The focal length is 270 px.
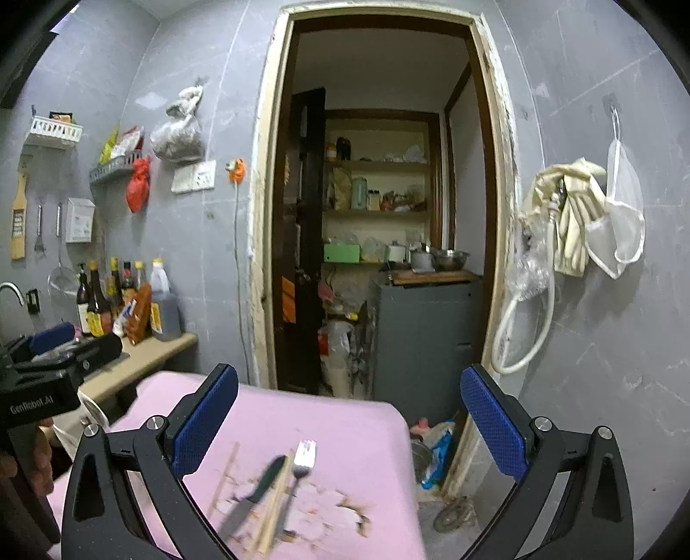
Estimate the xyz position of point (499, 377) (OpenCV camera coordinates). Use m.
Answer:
(0.470, 0.267, 0.692)

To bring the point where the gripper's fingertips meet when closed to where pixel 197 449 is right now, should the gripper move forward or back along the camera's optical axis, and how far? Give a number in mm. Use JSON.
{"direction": "back", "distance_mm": 64}

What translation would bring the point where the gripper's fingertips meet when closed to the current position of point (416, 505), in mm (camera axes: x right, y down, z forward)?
(87, 234, 116)

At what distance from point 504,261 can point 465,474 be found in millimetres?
813

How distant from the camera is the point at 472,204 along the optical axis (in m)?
1.27

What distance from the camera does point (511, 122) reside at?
556mm

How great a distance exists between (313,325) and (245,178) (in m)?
1.06

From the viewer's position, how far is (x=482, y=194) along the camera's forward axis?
1120 mm

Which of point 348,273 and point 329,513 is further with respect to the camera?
point 348,273

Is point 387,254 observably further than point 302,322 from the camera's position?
Yes

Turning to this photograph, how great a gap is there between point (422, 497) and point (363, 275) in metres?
1.57

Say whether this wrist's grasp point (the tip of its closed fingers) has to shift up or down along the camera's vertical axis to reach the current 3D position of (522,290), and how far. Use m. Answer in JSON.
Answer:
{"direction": "up", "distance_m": 0.039}

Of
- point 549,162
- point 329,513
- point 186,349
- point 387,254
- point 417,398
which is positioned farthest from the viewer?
point 387,254

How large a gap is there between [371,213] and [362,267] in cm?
42.1

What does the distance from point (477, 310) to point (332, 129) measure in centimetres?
175.2

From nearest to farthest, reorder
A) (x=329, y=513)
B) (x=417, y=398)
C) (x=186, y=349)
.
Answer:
(x=329, y=513) < (x=186, y=349) < (x=417, y=398)

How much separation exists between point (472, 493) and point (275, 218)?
1.32m

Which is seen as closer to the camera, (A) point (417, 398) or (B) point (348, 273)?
(A) point (417, 398)

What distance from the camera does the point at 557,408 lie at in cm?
47.5

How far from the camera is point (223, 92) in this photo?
2.020ft

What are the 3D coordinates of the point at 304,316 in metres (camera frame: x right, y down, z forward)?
(-0.252, 0.152, 1.562)

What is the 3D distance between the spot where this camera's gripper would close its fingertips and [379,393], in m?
1.11

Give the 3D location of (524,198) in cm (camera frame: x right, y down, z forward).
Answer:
(50.4, -26.5, 59.7)

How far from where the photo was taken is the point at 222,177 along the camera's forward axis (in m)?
0.67

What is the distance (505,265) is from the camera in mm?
653

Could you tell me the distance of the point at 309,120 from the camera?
4.620 ft

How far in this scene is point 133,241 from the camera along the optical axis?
2.411ft
